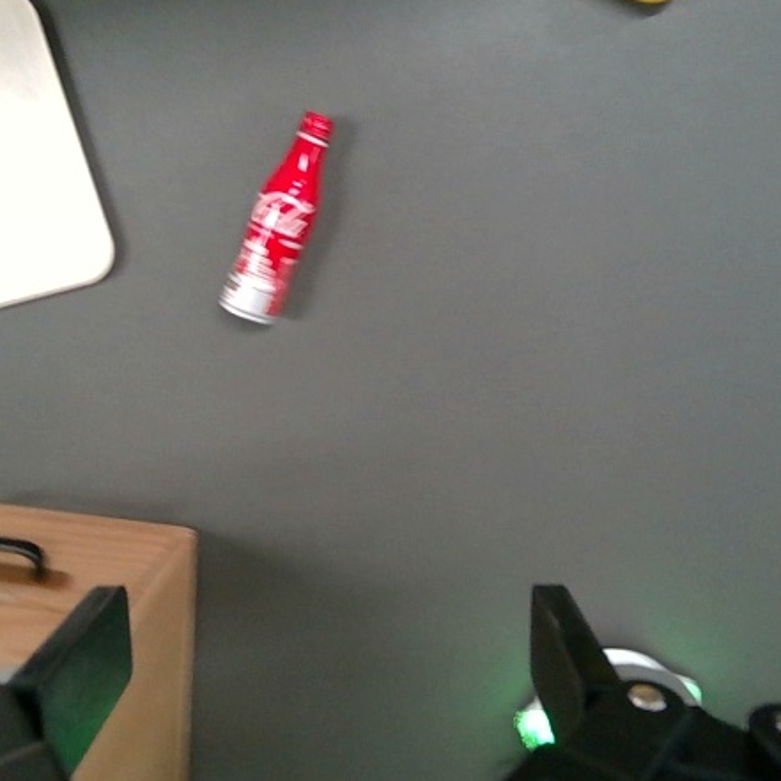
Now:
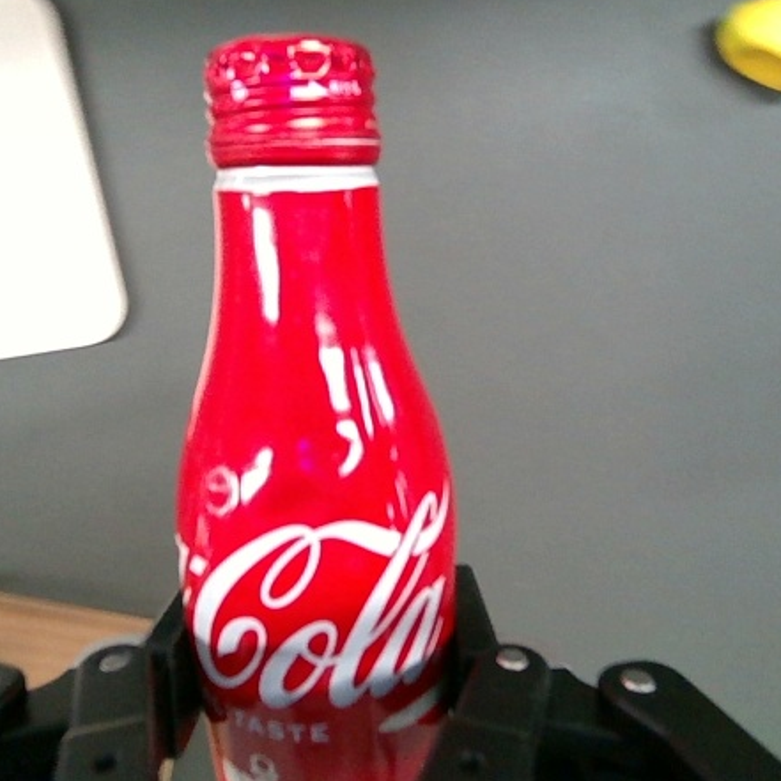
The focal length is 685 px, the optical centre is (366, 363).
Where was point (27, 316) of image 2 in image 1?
[36, 263]
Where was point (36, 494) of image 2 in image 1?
[57, 419]
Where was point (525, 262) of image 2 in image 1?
[447, 177]
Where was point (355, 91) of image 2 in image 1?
moved
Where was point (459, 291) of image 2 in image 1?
[393, 208]
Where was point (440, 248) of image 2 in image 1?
[371, 172]
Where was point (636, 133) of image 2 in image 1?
[530, 54]
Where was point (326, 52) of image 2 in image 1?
moved
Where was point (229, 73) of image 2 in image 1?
moved
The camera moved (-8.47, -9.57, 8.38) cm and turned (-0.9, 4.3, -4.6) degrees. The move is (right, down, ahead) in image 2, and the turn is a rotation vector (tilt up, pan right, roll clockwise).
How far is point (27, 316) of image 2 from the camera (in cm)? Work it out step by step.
Same point in image 1: (36, 263)
Lens distortion: small
Without the rotation = (36, 263) rotated by (0.9, -4.3, 4.6) degrees = (-21, 218)
Parallax in y = 218 − 316 = -98 px
Pixels from centre = 218 − 363 = -145 px
Depth = (focal length × move down − pixels from centre × move ahead) ÷ parallax = (685 × (-9.57) − (-145) × 8.38) ÷ (-98) = (-6555.45 − (-1215.1)) ÷ (-98) = -5340.35 ÷ (-98) = 54.5 cm
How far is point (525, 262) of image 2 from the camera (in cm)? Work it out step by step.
Same point in image 1: (447, 177)
Lens distortion: small
Without the rotation = (447, 177) rotated by (0.9, -4.3, 4.6) degrees = (411, 172)
Parallax in x = 411 − 525 = -114 px
Pixels from centre = 411 − 366 = 45 px
Depth = (focal length × move right − pixels from centre × move ahead) ÷ parallax = (685 × (-8.47) − 45 × 8.38) ÷ (-114) = (-5801.95 − 377.1) ÷ (-114) = -6179.05 ÷ (-114) = 54.2 cm
